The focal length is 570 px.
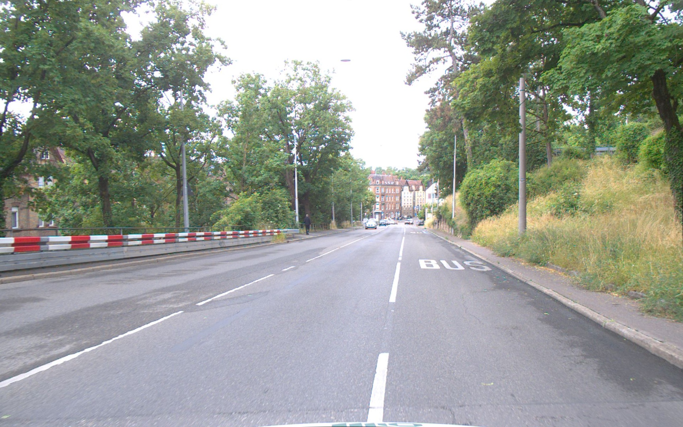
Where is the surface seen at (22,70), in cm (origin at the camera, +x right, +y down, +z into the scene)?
(-979, -402, 1734)

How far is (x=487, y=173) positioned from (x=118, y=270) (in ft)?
98.0

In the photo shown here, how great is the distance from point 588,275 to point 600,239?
0.92 meters

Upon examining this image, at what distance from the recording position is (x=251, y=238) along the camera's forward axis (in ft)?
105

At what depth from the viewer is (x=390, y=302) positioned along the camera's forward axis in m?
10.4

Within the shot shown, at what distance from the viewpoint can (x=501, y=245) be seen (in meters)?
24.5

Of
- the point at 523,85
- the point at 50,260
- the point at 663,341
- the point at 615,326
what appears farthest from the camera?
the point at 523,85

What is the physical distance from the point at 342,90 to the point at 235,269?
5113cm

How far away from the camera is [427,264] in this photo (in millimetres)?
19160

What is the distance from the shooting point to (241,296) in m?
10.8

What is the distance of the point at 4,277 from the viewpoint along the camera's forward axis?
39.3 feet

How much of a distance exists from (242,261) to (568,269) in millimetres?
10522

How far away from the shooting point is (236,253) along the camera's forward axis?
78.4ft

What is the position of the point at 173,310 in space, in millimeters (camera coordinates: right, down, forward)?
(-2739, 1504, 9038)

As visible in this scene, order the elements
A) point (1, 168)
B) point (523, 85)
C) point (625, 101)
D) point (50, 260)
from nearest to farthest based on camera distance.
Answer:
point (50, 260), point (1, 168), point (625, 101), point (523, 85)

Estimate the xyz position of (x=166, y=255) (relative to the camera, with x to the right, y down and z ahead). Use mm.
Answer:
(-6434, 1546, 20434)

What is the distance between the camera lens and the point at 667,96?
53.6ft

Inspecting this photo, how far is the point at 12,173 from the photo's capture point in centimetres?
1789

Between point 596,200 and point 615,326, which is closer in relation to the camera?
point 615,326

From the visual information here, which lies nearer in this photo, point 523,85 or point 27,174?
point 27,174

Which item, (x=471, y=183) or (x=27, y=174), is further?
(x=471, y=183)

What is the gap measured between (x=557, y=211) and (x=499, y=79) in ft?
51.1

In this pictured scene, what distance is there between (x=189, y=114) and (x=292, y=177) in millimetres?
31030
